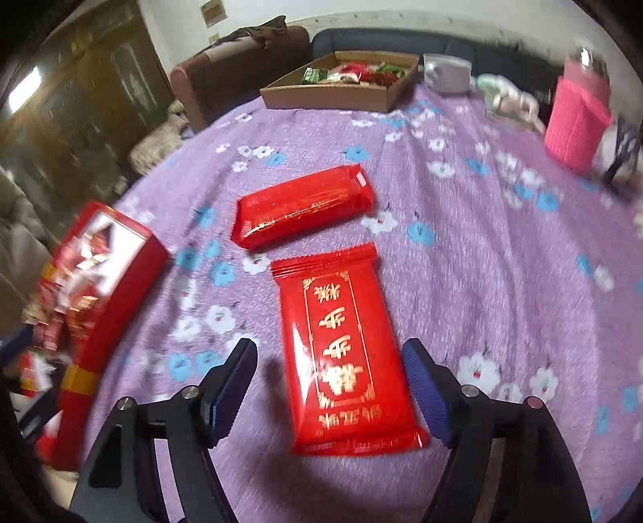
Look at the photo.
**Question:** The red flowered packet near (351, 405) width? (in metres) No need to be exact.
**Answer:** 0.05

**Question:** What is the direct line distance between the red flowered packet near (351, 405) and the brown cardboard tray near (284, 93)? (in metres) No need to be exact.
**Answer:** 0.38

